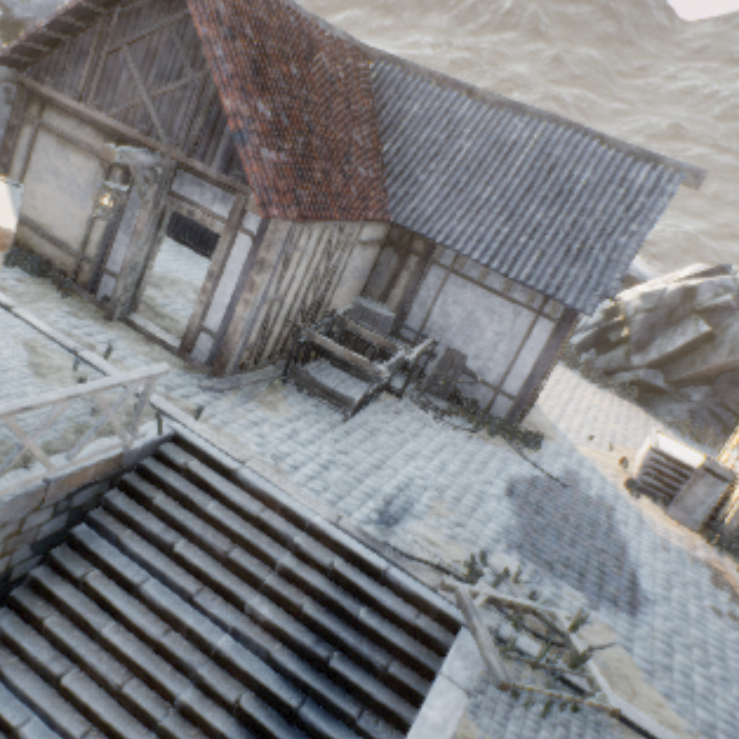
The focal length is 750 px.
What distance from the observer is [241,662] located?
8469 millimetres

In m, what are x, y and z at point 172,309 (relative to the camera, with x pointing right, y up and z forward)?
(-3.84, 1.18, 14.11)

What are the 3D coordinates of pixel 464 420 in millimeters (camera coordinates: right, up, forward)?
(1809, -957, 15562)

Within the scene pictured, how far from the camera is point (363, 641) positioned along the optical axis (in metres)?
8.89

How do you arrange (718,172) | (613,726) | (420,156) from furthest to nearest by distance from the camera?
(718,172) → (420,156) → (613,726)

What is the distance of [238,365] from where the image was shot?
12452mm

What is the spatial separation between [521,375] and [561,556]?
4799mm

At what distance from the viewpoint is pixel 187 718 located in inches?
322

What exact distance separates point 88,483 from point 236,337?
3.76 meters

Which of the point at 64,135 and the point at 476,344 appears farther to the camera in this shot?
the point at 476,344

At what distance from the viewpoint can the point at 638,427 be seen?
20.9 m

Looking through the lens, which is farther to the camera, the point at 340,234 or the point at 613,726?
the point at 340,234

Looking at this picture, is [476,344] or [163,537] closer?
[163,537]

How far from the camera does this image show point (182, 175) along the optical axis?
38.3 feet

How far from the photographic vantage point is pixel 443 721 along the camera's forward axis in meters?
7.54

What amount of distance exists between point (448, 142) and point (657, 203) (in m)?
4.30

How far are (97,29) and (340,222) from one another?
5.13m

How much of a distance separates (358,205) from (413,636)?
25.3ft

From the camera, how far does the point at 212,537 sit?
30.5 ft

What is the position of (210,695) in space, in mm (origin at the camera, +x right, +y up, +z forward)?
(-1779, -3527, 8325)

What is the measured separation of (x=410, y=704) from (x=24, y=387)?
600 centimetres

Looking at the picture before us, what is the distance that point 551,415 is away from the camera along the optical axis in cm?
1849

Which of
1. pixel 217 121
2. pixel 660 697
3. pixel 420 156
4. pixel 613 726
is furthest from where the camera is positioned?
pixel 420 156
